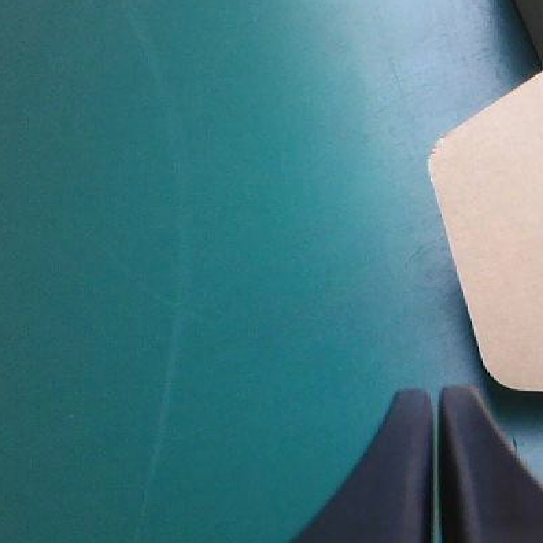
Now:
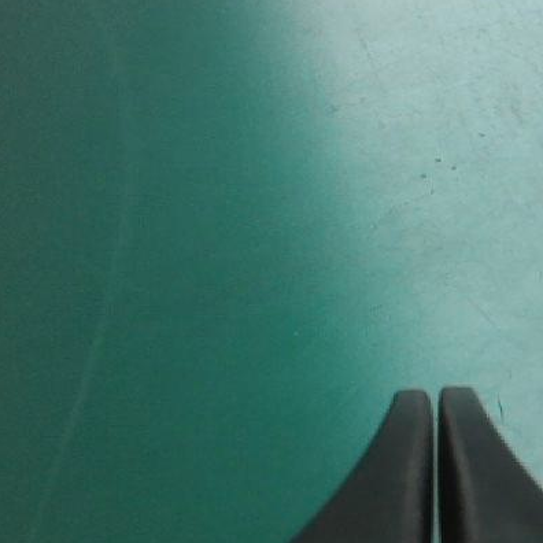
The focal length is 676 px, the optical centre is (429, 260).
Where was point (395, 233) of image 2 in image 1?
[423, 272]
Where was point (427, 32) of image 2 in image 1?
[451, 52]
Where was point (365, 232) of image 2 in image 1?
[397, 270]
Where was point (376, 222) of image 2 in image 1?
[406, 260]
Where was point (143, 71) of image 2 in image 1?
[185, 89]
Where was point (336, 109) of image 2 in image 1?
[367, 137]
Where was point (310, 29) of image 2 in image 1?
[340, 45]
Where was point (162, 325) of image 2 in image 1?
[225, 355]
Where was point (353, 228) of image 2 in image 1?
[386, 265]
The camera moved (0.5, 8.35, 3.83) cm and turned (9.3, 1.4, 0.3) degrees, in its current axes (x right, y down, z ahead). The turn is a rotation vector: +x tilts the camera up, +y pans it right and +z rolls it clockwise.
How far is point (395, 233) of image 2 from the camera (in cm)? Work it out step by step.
Same point in image 1: (423, 272)
Lens distortion: small
Corrected for the turn = (423, 272) rotated by (-9.3, -1.4, -0.3) degrees = (407, 383)
Parallax in y = 383 − 233 = 150 px
Pixels from centre = 383 − 260 = 123 px
Depth = (focal length × move down − pixels from centre × move ahead) ÷ parallax = (676 × 8.35 − 123 × 3.83) ÷ 150 = (5644.6 − 471.09) ÷ 150 = 5173.51 ÷ 150 = 34.5 cm
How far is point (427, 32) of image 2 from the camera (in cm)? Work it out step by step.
Same point in image 1: (451, 52)
Lens distortion: small
Corrected for the turn = (451, 52) rotated by (-9.3, -1.4, -0.3) degrees = (433, 167)
Parallax in y = 167 − 32 = 135 px
Pixels from centre = 167 − 260 = -93 px
Depth = (focal length × move down − pixels from centre × move ahead) ÷ parallax = (676 × 8.35 − (-93) × 3.83) ÷ 135 = (5644.6 − (-356.19)) ÷ 135 = 6000.79 ÷ 135 = 44.5 cm
